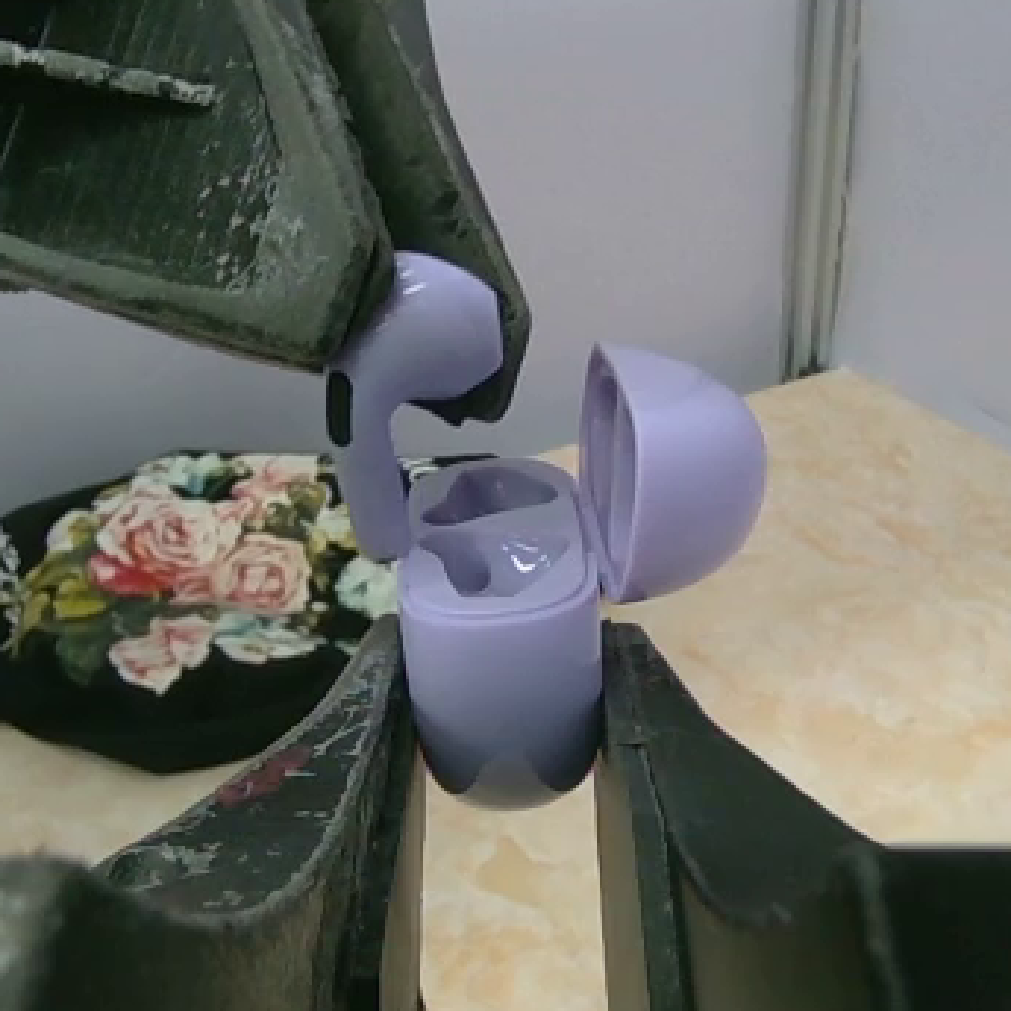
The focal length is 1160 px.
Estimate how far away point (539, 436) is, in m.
0.887
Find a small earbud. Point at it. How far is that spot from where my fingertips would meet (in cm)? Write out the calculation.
Where the fingertips would meet: pixel (532, 645), depth ≈ 14.9 cm
Small earbud: pixel (433, 339), depth ≈ 10.8 cm
Ahead = object depth - fingertip depth = 10.8 - 14.9 = -4.1 cm
Right of the fingertips ≈ -0.8 cm
Down from the fingertips ≈ -3.4 cm
Distance = sqrt(ahead^2 + right^2 + down^2) = sqrt((-4.1)^2 + (-0.8)^2 + (-3.4)^2) = 5.4 cm
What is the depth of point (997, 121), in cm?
75.5
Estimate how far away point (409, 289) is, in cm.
10.7
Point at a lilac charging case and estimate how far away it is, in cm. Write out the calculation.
Pixel: (518, 551)
Edges: (423, 744), (680, 364)
Span in pixels = sqrt((680 - 423)^2 + (744 - 364)^2) = 459 px
Physical span ≈ 4.7 cm
Distance from the camera = focal length * physical span / span in pixels = 1160 * 4.7 / 459 = 11.9 cm
